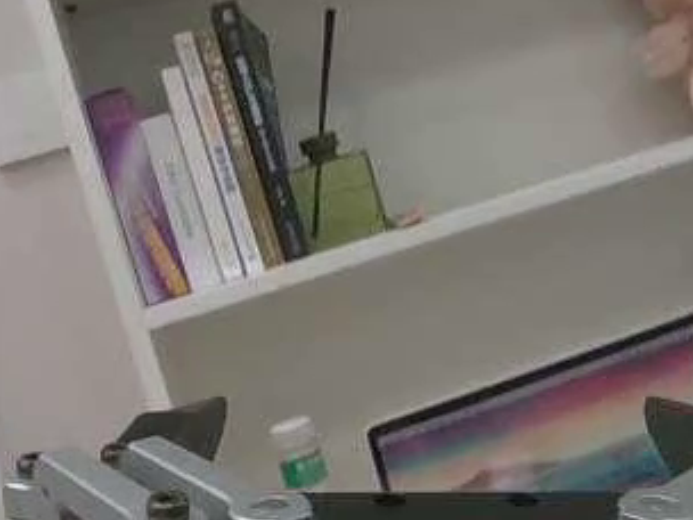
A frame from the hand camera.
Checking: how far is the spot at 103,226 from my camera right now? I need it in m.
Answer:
0.783 meters.
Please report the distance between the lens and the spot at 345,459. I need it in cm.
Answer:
It's about 106.0 centimeters away.
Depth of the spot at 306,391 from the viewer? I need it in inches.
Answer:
Its depth is about 41.5 inches.
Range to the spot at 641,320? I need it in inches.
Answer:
It's 43.9 inches away.
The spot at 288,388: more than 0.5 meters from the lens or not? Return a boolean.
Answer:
True
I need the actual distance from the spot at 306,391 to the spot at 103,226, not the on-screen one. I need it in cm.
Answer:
I'd say 36.3 centimeters.
